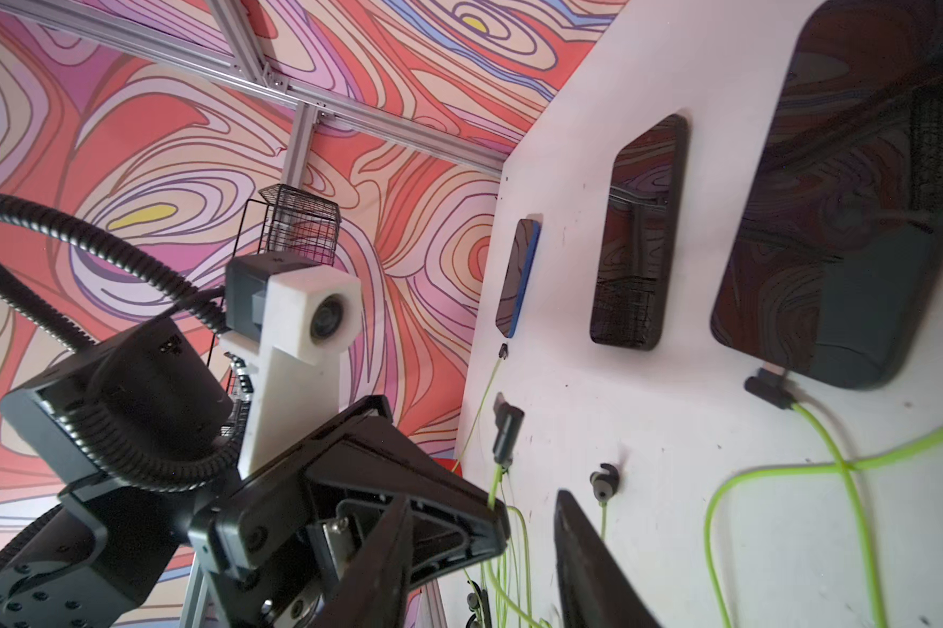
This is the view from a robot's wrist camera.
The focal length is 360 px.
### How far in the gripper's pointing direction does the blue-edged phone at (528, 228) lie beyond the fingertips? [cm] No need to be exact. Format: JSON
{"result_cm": 40}

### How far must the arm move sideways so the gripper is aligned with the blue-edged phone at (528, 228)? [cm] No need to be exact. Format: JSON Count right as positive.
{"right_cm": 5}

